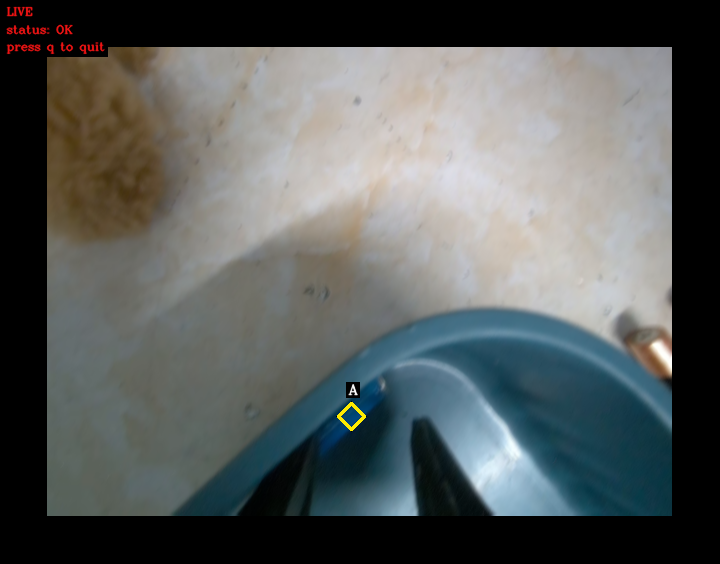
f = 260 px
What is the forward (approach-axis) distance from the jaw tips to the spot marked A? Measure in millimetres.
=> 8
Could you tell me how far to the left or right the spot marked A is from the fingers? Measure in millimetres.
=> left: 8
